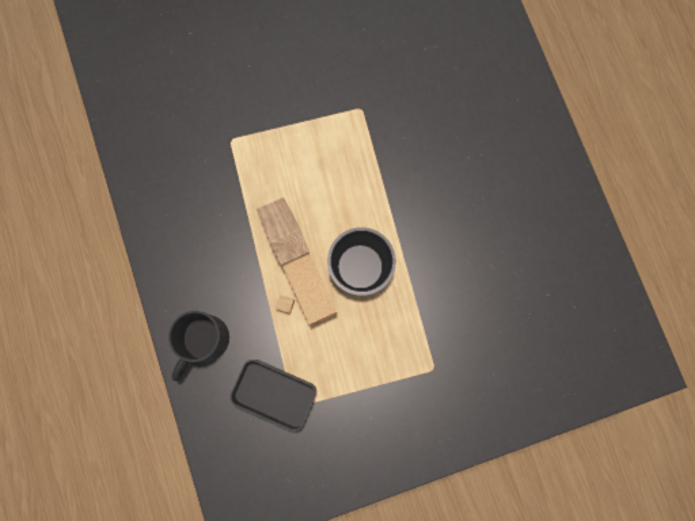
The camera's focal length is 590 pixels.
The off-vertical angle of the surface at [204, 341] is 90 deg.
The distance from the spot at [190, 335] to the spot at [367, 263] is 0.300 m.
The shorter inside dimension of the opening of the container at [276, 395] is 0.068 m.
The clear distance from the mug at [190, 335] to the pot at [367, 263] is 0.179 m.
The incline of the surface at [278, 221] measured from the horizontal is 45 deg.
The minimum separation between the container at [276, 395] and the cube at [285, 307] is 0.083 m.
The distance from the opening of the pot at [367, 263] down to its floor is 0.057 m.
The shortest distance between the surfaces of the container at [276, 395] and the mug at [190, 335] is 0.041 m.
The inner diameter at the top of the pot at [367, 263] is 0.094 m.
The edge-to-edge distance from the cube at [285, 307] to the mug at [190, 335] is 0.082 m.
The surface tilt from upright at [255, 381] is 90 deg.
